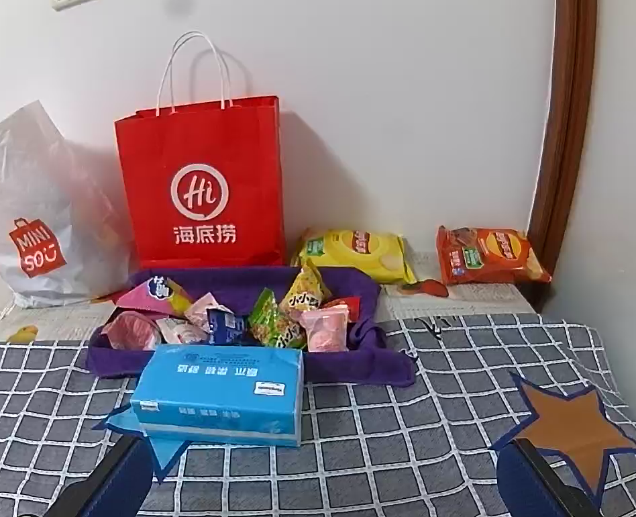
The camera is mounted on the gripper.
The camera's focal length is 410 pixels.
Prompt: How far is the spot at pixel [249, 354] from me, looking through this camera?
1. 10.1 inches
2. 15.2 inches
Response: 2

Prompt: What's the as-the-crow-flies distance from the yellow chip bag seen at [358, 253] to the red paper bag seen at [204, 188]?
1. 5.8 inches
2. 9.9 inches
Response: 2

Prompt: The orange chip bag seen at [489, 255] further away than the red paper bag seen at [204, 188]?
1. No
2. Yes
Response: 2

Prompt: dist the blue tissue pack seen at [221, 396] to the white Miniso bag seen at [39, 228]?
1. 3.7 inches
2. 16.3 inches
3. 7.8 inches
4. 34.2 inches
Response: 2

Prompt: For the log: distance between the orange chip bag seen at [489, 255] and the purple cloth tray seen at [365, 366]?
1. 13.6 inches
2. 9.6 inches
Response: 1

